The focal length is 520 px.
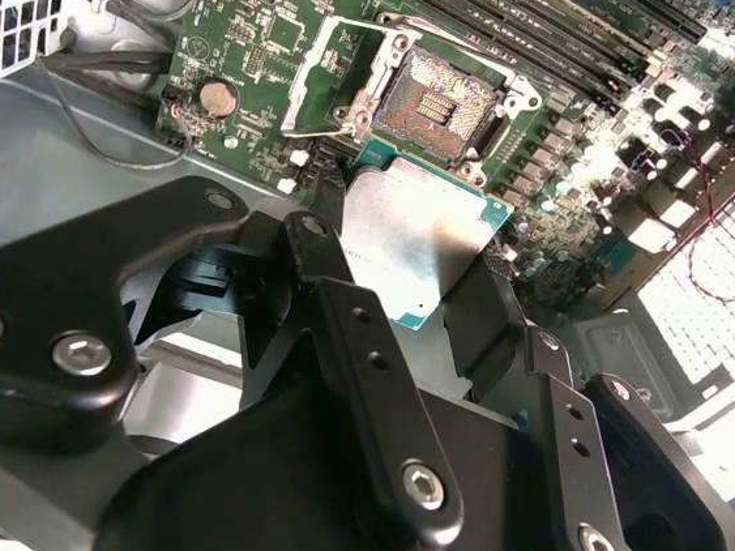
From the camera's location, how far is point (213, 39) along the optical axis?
275 millimetres

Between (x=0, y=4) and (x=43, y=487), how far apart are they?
25.4 centimetres

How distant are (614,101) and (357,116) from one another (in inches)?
5.68

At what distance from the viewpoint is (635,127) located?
0.971ft

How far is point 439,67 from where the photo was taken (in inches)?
10.88

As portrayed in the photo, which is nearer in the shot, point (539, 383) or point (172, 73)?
point (539, 383)

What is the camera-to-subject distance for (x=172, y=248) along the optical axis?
0.292 feet

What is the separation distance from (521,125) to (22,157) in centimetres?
26.3

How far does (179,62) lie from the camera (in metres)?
0.283

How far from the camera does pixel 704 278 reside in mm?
284

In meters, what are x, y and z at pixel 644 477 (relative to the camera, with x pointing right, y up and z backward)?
(0.054, -0.039, -0.100)

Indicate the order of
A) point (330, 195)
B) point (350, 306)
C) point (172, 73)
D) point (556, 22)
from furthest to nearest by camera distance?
point (172, 73)
point (556, 22)
point (330, 195)
point (350, 306)

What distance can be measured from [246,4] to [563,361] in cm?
24.3

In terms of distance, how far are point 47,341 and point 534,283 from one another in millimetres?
341

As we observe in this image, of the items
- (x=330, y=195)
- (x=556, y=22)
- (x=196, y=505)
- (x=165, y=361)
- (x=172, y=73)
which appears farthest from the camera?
(x=172, y=73)

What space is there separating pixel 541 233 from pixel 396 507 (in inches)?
12.13

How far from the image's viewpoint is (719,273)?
0.276m

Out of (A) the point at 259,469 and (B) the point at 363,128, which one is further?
(B) the point at 363,128

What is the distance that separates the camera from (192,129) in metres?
0.307

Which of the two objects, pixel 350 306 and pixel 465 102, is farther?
pixel 465 102

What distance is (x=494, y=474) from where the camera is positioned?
8.0 cm

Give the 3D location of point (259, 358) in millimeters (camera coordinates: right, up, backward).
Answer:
(-22, -17, -107)

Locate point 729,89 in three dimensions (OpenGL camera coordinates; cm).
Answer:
(20.0, 10.3, -28.0)
